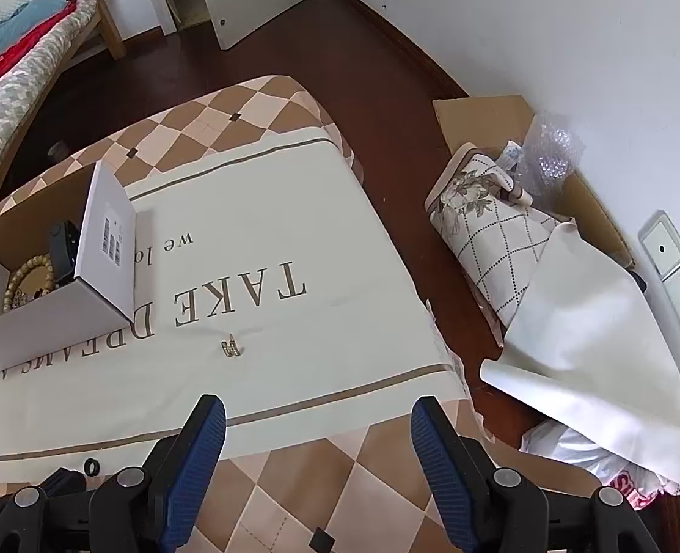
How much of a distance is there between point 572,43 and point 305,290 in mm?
688

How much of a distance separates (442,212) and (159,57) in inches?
65.51

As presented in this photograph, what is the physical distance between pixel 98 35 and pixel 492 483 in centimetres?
238.7

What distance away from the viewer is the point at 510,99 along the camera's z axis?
68.0 centimetres

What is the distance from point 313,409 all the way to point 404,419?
5.4cm

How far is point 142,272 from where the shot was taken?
0.27 m

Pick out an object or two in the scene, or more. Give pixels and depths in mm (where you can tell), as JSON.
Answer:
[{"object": "patterned bag", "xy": [497, 233], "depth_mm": 555}, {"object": "bead bracelet", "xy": [26, 277]}]

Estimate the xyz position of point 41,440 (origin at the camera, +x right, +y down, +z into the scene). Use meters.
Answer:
(-0.231, 0.123, 0.204)

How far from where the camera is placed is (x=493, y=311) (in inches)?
22.44

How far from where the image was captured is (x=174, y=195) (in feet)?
1.03

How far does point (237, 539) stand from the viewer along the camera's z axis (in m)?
0.17

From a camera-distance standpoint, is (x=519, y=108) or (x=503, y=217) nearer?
(x=503, y=217)

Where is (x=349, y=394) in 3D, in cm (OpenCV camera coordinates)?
(0.6, 7.0, 21.7)

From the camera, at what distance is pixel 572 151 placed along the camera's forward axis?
0.58 metres

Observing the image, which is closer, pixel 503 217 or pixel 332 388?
pixel 332 388

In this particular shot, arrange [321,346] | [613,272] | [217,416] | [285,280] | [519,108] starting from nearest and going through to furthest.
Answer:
[217,416], [321,346], [285,280], [613,272], [519,108]

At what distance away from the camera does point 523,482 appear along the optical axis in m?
0.07

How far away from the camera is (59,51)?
83.2 centimetres
